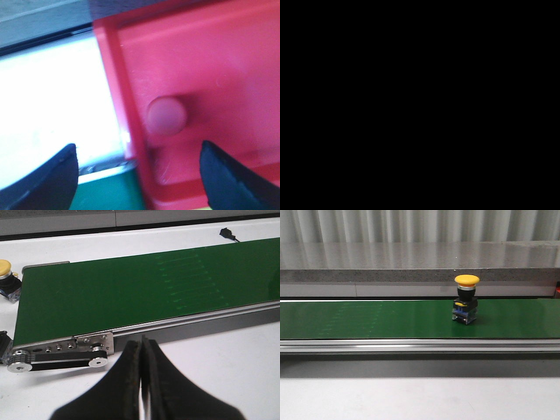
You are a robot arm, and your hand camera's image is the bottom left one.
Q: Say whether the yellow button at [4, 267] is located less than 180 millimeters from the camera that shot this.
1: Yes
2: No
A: 2
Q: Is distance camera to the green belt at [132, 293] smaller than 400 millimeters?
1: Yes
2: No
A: 1
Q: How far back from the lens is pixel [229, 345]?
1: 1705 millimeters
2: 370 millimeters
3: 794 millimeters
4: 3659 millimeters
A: 2
